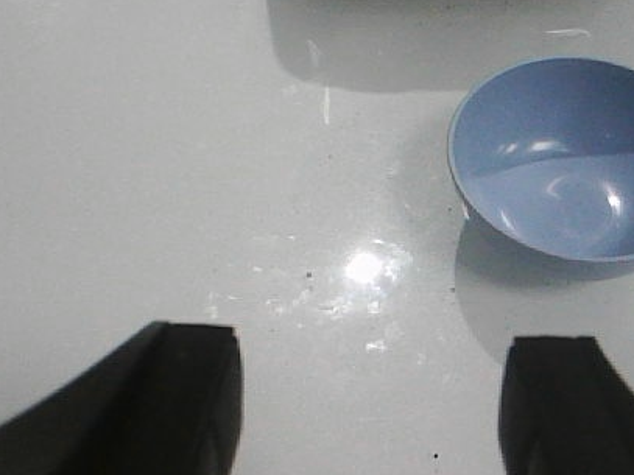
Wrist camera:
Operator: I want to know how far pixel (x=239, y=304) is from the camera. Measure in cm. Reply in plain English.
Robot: About 40.9 centimetres.
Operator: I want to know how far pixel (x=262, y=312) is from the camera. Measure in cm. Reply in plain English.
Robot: About 40.6 centimetres.
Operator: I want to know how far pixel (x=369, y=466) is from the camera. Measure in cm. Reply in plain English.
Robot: About 35.6 centimetres.
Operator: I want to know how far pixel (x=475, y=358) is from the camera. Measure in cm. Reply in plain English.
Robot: About 37.9 centimetres.
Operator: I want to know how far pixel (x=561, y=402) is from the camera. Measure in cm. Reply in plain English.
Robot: About 9.5 centimetres.
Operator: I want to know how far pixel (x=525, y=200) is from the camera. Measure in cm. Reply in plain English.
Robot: About 42.4 centimetres.
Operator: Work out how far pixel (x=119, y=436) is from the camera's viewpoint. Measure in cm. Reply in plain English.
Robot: It's roughly 9.4 centimetres from the lens.
